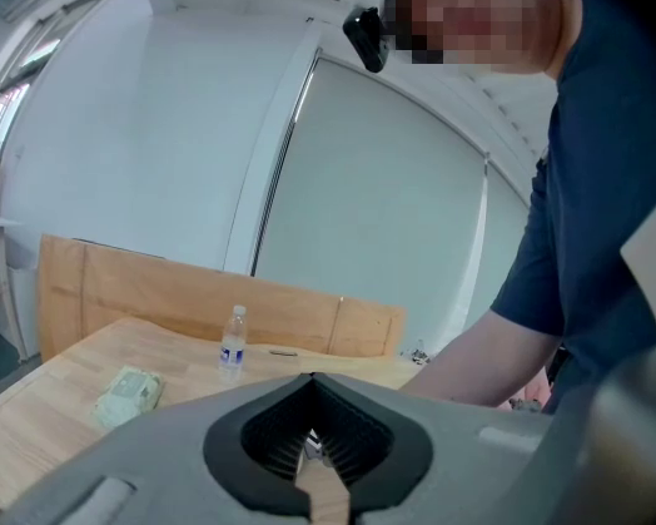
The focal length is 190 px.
Input: Which has the larger distance to the camera, pixel (200, 301) or pixel (254, 234)?
Output: pixel (254, 234)
Input: I'd like the distance from the camera to pixel (346, 292).
Output: 47.2 inches
Input: What's the camera's distance to pixel (187, 145)?
Output: 26.4 inches
Input: Need depth of pixel (427, 293) from the camera.
Output: 55.0 inches
